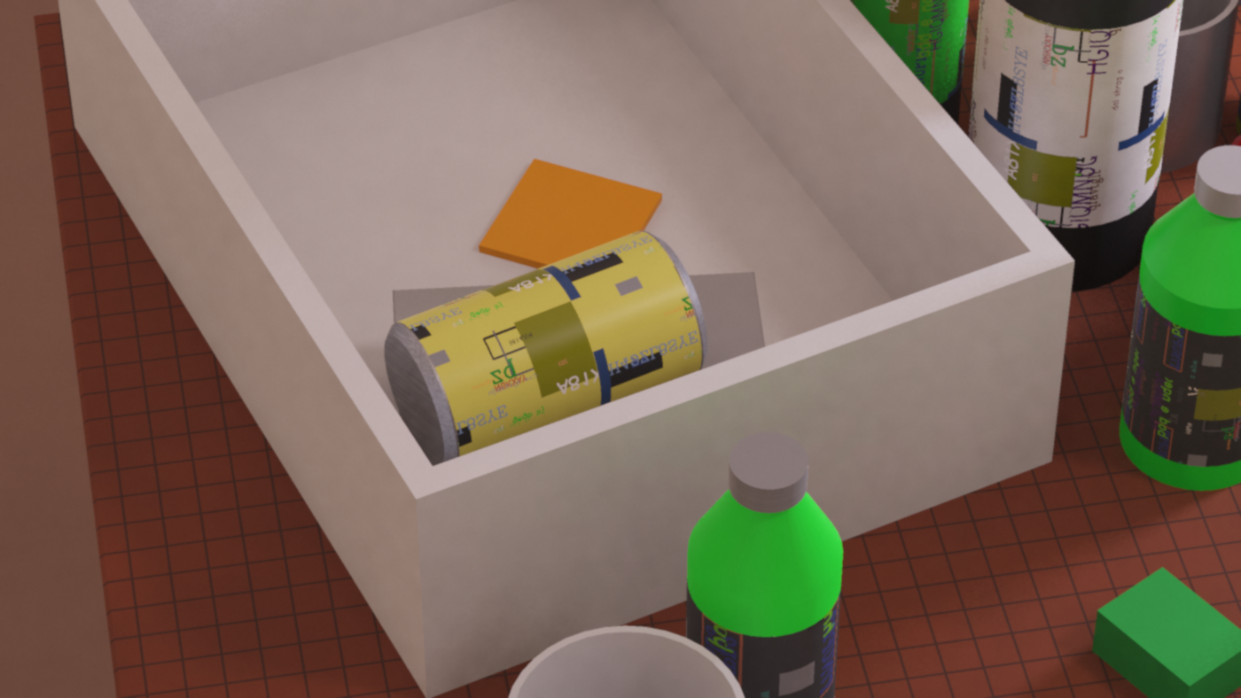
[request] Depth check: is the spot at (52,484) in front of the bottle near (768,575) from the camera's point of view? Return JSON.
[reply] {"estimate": false}
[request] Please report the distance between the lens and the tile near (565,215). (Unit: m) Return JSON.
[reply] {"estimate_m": 1.78}
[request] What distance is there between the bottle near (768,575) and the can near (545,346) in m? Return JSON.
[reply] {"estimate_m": 0.17}
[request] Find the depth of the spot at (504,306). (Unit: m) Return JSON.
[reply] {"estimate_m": 1.58}
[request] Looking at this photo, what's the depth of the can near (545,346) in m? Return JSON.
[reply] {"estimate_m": 1.57}
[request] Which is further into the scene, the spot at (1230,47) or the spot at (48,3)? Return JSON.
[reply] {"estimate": "spot at (48,3)"}
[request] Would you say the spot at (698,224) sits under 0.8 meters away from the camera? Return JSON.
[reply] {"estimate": false}
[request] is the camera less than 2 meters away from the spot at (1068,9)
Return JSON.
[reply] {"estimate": true}
